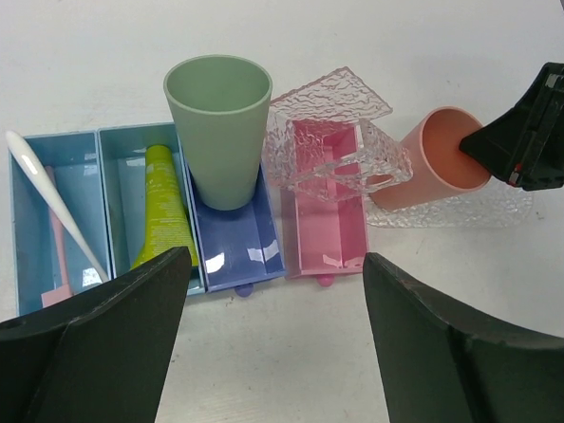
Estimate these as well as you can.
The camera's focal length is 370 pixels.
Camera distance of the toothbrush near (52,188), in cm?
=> approx. 34.1cm
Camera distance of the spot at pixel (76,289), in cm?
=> approx. 37.2cm
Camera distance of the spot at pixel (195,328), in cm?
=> approx. 39.1cm
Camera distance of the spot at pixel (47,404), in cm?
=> approx. 6.5cm
